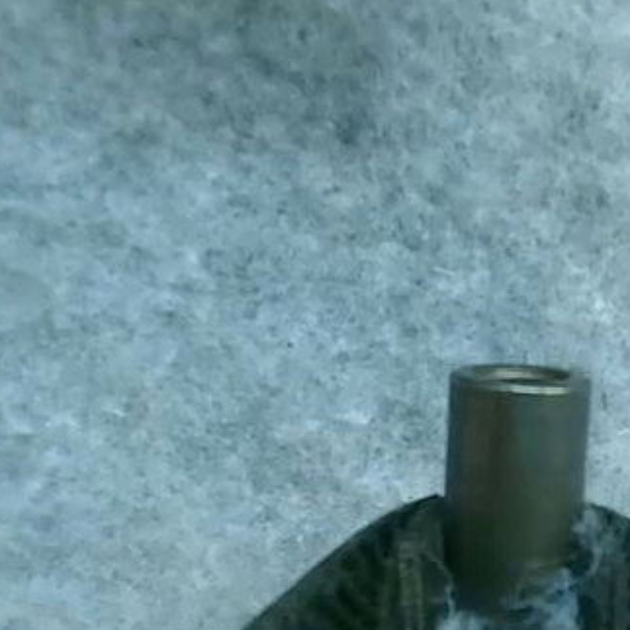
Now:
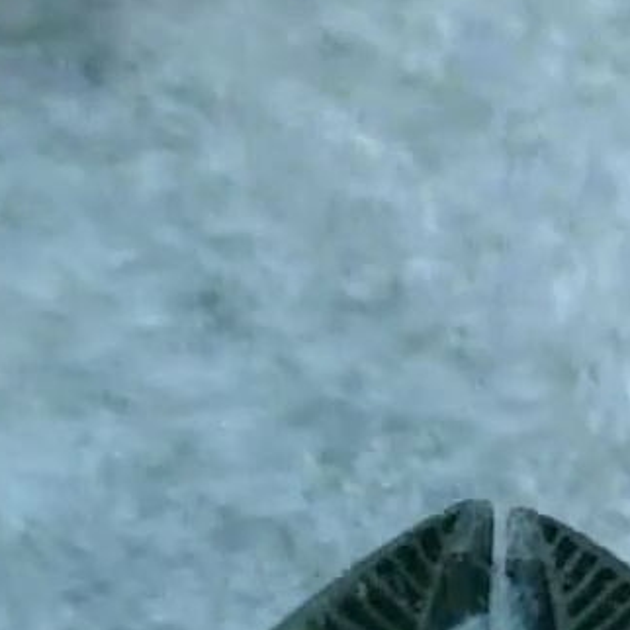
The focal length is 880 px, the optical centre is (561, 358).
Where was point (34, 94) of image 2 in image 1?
[299, 151]
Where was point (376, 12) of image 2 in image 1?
out of view
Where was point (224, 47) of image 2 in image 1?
[497, 165]
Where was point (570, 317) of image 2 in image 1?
out of view
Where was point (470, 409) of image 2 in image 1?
hidden
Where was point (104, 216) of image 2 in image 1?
[340, 302]
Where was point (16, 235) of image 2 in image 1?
[252, 293]
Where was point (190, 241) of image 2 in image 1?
[415, 353]
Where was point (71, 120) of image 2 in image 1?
[330, 191]
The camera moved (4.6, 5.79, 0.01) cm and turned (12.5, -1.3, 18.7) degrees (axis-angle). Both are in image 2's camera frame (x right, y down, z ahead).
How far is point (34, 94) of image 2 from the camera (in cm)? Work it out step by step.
In image 1: (299, 151)
Lens distortion: small
Without the rotation = (299, 151) rotated by (-12.5, 1.3, -18.7) degrees = (304, 433)
Shift in y = 433 - 94 = 339 px
Pixels from centre = 433 - 358 = 75 px
Depth = (focal length · move down - pixels from centre · move ahead) / shift = (880 · 5.79 - 75 · 0.01) / 339 = (5095.2 - 0.75) / 339 = 5094.45 / 339 = 15.0 cm
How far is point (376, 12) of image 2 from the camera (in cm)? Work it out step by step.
In image 1: out of view, so can't triangulate
Depth by eye ≈ 15.3 cm
